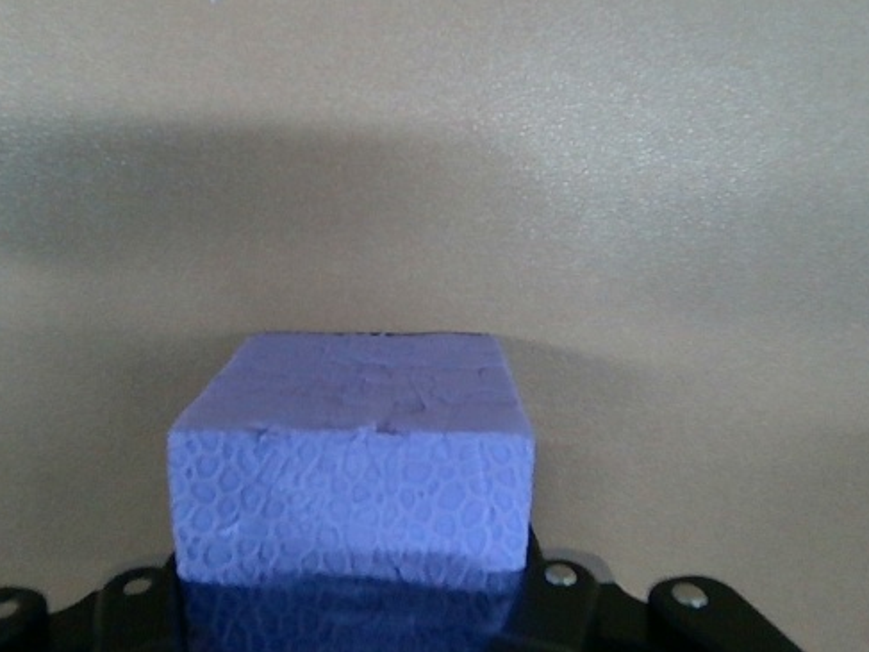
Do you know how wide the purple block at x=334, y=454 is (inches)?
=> 2.3 inches
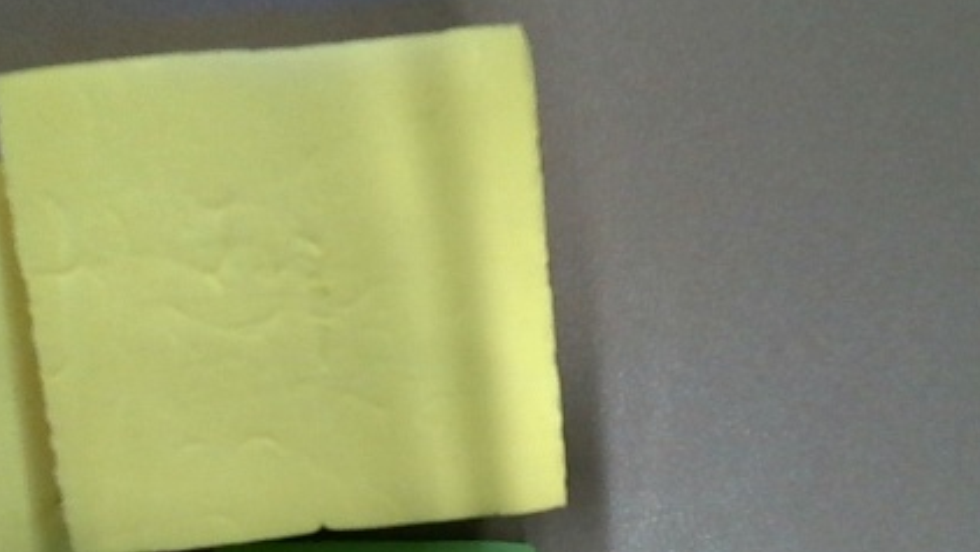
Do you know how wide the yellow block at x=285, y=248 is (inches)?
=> 2.4 inches
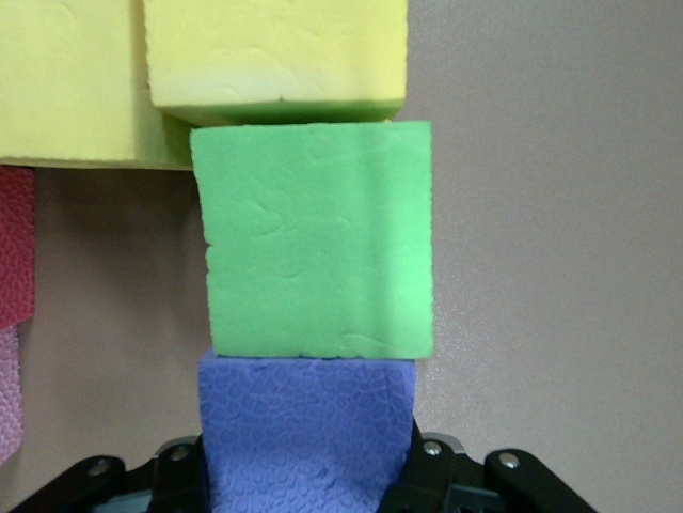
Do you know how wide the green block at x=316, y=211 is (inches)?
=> 2.2 inches
